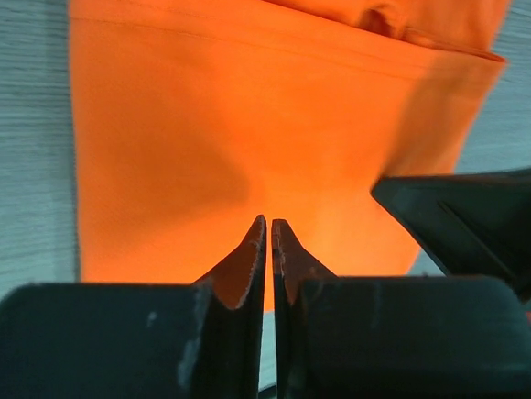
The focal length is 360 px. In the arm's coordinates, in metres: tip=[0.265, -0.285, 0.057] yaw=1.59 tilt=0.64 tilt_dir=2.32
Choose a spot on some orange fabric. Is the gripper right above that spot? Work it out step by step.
Orange fabric: at (246, 87)
Going straight down, the gripper lands at: (241, 194)
Gap right in the picture ≈ 0.005 m
Gap up in the picture ≈ 0.050 m
Picture right, in the arm's axes = (cos(yaw), sin(yaw)) = (cos(1.59), sin(1.59)) = (-0.019, 1.000)
Picture up, in the arm's axes = (-sin(yaw), cos(yaw)) = (-1.000, -0.019)
Move = gap right · picture right + gap up · picture up = 0.005 · (-0.019, 1.000) + 0.050 · (-1.000, -0.019) = (-0.050, 0.004) m
Goal = tip + move = (0.265, -0.285) + (-0.050, 0.004) = (0.215, -0.281) m
Distance to move = √((-0.050)² + 0.004²) = 0.050 m
Lined up (within 0.02 m)? 0.050 ≥ 0.02, so no
